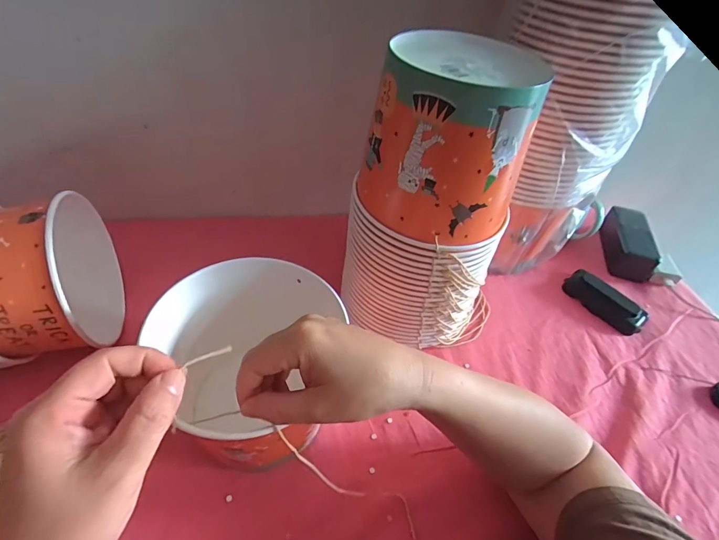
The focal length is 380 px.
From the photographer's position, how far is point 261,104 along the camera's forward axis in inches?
19.74

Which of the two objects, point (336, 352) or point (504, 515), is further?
point (504, 515)

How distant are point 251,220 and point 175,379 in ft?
1.152

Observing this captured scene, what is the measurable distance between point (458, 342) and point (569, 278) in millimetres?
228

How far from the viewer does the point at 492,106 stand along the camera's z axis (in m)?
0.271

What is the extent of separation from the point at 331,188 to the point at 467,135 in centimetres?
24.6

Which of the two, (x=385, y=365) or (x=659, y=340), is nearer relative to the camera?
(x=385, y=365)

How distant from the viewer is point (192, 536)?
1.054 ft

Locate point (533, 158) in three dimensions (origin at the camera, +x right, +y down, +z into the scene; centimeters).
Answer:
(19.6, -12.5, 43.3)

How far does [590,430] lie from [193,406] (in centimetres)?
42.8

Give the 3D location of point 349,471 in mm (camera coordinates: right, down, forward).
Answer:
(-10, 192, 366)

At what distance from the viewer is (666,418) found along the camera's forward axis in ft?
1.440

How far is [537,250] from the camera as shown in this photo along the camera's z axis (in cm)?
55.5

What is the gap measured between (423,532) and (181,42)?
1.985 feet

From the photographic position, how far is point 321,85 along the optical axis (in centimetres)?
48.4

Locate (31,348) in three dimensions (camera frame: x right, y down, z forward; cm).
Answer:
(-29.9, 7.2, 35.0)

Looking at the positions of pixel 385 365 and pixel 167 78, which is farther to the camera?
pixel 167 78

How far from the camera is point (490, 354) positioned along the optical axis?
0.476m

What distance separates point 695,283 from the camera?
1226mm

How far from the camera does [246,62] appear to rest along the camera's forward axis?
0.496m

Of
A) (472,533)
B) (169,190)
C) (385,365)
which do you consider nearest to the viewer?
(385,365)

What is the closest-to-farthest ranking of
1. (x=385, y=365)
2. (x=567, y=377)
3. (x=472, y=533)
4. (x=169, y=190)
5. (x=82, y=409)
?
(x=82, y=409) → (x=385, y=365) → (x=472, y=533) → (x=567, y=377) → (x=169, y=190)

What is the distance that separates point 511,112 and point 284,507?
37.4 centimetres
